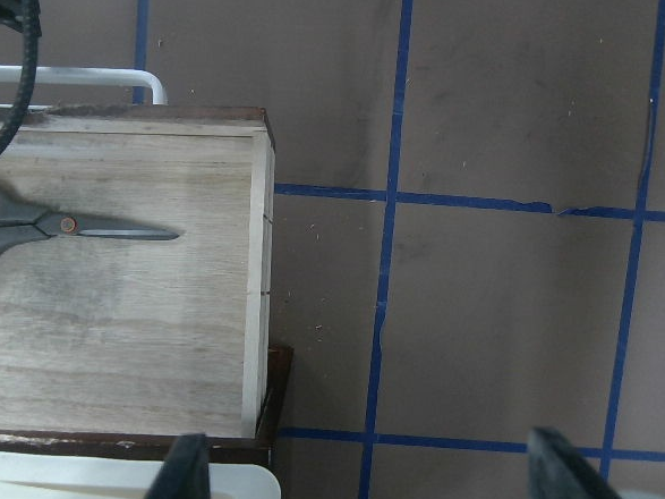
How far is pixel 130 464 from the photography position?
0.966ft

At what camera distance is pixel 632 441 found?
0.522 m

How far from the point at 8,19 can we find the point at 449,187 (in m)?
0.370

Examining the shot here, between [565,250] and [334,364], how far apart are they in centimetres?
24.7

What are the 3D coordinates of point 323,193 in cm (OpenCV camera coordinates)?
(-0.9, -5.3, 49.7)

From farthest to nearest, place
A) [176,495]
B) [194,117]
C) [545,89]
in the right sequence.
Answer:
1. [545,89]
2. [194,117]
3. [176,495]

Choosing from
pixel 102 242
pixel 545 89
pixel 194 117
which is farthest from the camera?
pixel 545 89

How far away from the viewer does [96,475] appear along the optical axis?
0.948 feet

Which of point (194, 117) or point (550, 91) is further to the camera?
point (550, 91)

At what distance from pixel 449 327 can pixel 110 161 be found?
33.3 cm

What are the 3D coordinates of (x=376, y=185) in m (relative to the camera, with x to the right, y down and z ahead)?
(0.042, -0.060, 0.497)

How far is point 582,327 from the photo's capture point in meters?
0.511

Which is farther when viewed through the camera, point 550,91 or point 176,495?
point 550,91

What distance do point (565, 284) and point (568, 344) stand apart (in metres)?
0.059

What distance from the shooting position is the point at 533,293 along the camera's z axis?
0.508 metres

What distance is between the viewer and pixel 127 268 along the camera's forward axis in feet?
1.268

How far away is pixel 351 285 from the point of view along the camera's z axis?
0.504 meters

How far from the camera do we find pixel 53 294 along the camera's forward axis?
1.264ft

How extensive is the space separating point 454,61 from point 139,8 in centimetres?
29.4

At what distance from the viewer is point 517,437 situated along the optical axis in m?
0.519

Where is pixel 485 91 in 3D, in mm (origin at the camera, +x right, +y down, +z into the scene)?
(142, -147, 491)

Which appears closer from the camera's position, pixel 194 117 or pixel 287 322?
pixel 194 117

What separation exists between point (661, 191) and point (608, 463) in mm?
271
